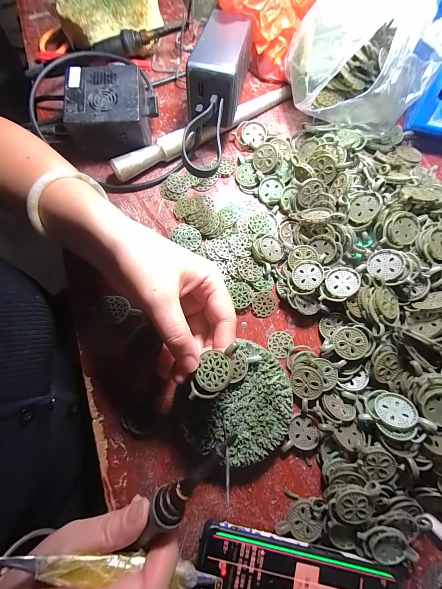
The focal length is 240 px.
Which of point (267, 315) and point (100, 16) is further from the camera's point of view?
point (100, 16)

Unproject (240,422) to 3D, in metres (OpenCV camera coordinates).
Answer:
(0.016, 0.109, 0.205)

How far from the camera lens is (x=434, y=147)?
299mm

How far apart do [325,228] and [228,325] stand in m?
0.145

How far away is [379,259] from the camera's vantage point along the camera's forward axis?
0.227 meters

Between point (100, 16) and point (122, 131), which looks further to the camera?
point (100, 16)

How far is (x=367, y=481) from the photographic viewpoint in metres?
0.194

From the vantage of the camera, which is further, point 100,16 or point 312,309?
point 100,16

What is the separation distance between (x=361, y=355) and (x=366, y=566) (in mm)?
166

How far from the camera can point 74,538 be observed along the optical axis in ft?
0.520

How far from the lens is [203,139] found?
0.926ft

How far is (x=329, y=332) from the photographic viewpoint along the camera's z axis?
0.777ft

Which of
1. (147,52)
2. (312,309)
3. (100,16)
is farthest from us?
(147,52)

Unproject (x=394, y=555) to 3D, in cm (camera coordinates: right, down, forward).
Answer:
(14.1, 21.1, 19.6)

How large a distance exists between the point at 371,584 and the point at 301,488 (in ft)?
0.256

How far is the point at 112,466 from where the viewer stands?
0.716 feet

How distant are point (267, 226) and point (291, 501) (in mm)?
263

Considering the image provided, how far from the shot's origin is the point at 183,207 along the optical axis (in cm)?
26.9

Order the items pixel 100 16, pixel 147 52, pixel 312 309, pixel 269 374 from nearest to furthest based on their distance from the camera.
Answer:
pixel 269 374, pixel 312 309, pixel 100 16, pixel 147 52

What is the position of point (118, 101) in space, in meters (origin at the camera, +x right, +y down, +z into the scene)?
(-0.103, -0.196, 0.245)

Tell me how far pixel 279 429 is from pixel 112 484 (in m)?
0.156

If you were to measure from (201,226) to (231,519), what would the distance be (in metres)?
0.274

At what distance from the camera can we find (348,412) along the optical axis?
0.215 metres
